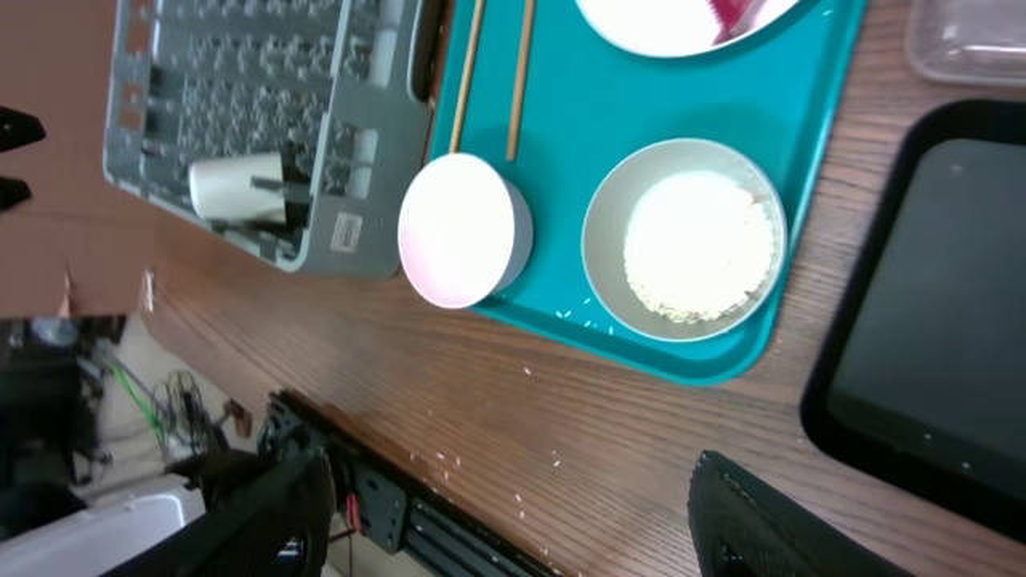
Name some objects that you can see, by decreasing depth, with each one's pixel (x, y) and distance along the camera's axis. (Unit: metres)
- white cup: [223, 189], 0.505 m
- white cup: [465, 233], 0.425 m
- gray dish rack: [340, 88], 0.411 m
- bowl of white powder: [683, 239], 0.340 m
- teal tray: [773, 95], 0.316 m
- black tray: [969, 478], 0.261 m

